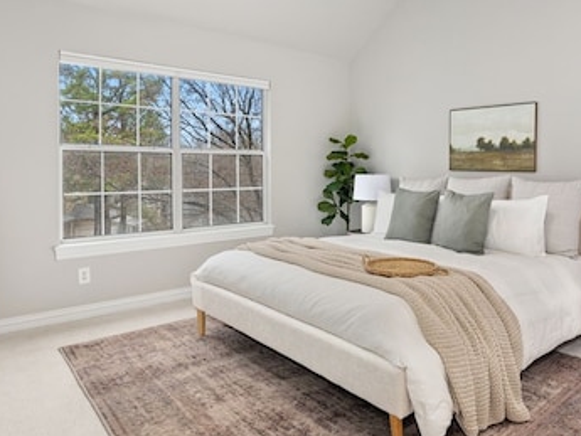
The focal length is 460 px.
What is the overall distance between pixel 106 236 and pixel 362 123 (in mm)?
2974

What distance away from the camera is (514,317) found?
2.26 m

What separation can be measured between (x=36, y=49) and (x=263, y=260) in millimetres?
2543

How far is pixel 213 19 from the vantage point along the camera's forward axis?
15.1 feet

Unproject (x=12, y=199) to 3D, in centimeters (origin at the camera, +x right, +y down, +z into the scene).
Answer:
(-204, -16, 406)

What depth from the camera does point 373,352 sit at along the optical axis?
204 cm

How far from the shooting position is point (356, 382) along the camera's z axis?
213 cm

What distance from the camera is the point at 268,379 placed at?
2.85m

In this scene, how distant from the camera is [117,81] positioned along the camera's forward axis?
4468mm

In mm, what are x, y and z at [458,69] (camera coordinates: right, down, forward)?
(1673, -1470, 4281)

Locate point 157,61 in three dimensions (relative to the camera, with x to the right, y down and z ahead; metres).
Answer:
(-1.16, -1.45, 4.54)

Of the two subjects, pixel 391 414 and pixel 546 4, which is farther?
pixel 546 4

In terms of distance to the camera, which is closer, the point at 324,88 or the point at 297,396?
the point at 297,396

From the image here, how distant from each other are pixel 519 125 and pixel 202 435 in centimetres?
332

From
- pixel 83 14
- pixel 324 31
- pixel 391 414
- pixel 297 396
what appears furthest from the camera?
pixel 324 31

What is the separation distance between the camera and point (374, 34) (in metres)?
5.27

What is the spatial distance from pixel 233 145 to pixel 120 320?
6.64 feet

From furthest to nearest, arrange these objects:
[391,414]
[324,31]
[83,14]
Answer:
1. [324,31]
2. [83,14]
3. [391,414]

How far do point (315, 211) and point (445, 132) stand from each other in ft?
6.18

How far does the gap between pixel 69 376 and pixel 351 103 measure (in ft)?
13.3

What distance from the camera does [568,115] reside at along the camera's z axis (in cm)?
339

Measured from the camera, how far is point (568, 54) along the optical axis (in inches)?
132
